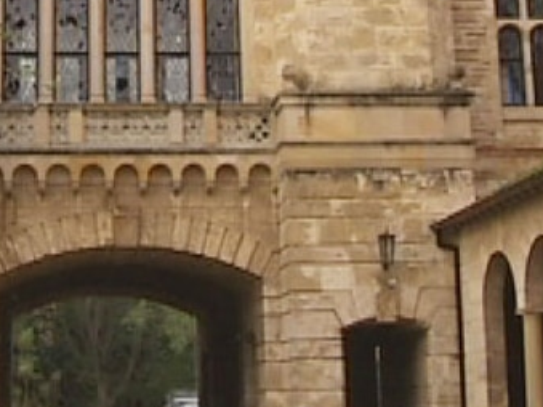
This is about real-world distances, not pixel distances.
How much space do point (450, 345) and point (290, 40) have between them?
4922 mm

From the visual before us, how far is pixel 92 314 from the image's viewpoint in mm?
49139

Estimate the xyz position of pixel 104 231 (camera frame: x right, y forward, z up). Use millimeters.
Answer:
(-2357, 21919, -398)

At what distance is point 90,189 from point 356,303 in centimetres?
409

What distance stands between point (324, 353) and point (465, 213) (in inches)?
110

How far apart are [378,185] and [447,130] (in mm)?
1284

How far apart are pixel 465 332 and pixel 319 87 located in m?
4.03

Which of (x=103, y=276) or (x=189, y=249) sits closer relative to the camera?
(x=189, y=249)

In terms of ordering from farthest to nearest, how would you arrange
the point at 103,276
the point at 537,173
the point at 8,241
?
the point at 103,276 → the point at 8,241 → the point at 537,173

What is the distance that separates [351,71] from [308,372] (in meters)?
4.35

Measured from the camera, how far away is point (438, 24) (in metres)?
23.0

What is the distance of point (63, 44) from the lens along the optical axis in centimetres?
2321

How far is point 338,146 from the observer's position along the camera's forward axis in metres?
22.1

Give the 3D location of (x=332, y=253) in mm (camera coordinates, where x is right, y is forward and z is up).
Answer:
(853, 21941, -707)

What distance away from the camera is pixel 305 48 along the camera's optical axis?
22363 mm

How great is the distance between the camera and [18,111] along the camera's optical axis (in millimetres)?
22101

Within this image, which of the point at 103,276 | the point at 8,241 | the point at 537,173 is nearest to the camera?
the point at 537,173

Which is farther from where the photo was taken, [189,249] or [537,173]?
[189,249]

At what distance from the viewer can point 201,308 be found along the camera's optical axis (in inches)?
1143

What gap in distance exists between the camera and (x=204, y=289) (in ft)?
89.1

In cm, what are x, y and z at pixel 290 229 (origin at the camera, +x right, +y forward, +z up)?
(27, 2190, -37)

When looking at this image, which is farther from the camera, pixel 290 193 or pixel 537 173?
pixel 290 193

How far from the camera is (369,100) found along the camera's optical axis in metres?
22.2
